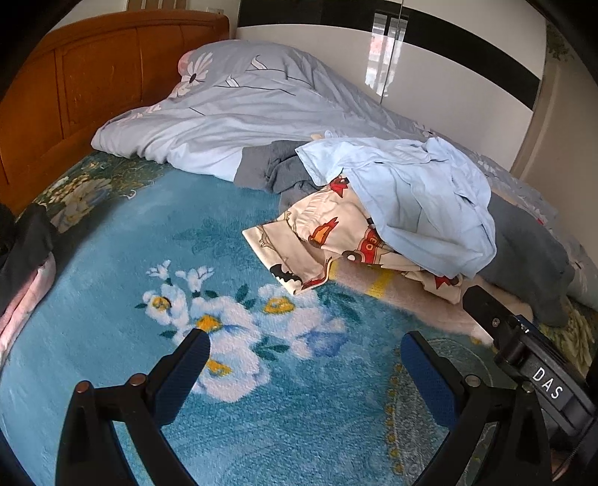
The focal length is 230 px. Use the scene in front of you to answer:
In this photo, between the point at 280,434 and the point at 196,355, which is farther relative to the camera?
the point at 280,434

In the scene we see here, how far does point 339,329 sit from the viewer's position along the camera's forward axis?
8.60 inches

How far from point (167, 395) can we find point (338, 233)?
0.245 meters

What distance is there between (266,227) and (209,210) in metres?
0.103

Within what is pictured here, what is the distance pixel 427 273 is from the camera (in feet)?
0.725

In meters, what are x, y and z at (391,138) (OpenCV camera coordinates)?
(0.240, -0.336, 0.524)

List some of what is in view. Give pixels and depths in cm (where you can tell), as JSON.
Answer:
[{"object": "pale blue flowered duvet", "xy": [243, 108], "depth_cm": 49.4}, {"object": "crumpled light blue shirt", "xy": [422, 194], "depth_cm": 27.7}, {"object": "wooden headboard", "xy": [82, 82]}, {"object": "blue floral blanket", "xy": [130, 299], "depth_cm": 21.0}]

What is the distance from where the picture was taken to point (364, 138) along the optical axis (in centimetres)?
34.2

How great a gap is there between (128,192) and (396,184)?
1.583 ft

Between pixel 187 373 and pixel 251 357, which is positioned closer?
pixel 187 373

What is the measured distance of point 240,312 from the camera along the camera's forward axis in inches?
8.71

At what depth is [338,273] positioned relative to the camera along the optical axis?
0.820 ft

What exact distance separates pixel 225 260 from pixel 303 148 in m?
0.205

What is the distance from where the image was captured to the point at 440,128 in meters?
1.089

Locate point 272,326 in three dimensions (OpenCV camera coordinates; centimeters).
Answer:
(-3.0, 6.1, 21.4)

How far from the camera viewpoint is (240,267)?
0.852 ft

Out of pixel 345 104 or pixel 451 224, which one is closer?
pixel 451 224

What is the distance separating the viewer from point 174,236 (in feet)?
0.925
